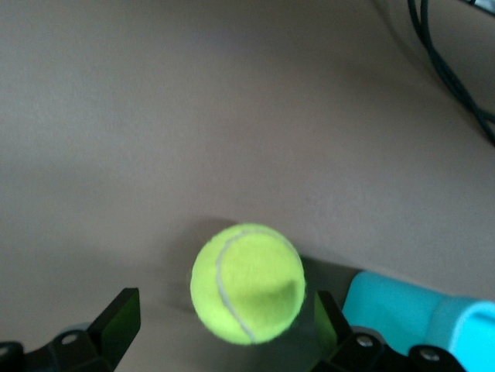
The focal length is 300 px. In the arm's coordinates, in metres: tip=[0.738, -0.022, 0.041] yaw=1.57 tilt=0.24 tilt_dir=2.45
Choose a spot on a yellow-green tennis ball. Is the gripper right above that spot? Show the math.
Yellow-green tennis ball: at (248, 284)
Where the gripper would land: (229, 296)
Gap right in the picture: about 0.008 m
Gap up in the picture: about 0.009 m
Picture right, in the arm's axes = (cos(yaw), sin(yaw)) = (cos(1.57), sin(1.57)) = (0.001, 1.000)
Picture up, in the arm's axes = (-sin(yaw), cos(yaw)) = (-1.000, 0.001)
Move = gap right * picture right + gap up * picture up = 0.008 * (0.001, 1.000) + 0.009 * (-1.000, 0.001) = (-0.009, 0.008) m
Target = tip + move = (0.738, -0.022) + (-0.009, 0.008) = (0.729, -0.014) m
Distance to move = sqrt((-0.009)^2 + 0.008^2) = 0.012 m
Lined up (within 0.02 m)? 0.012 < 0.02, so yes
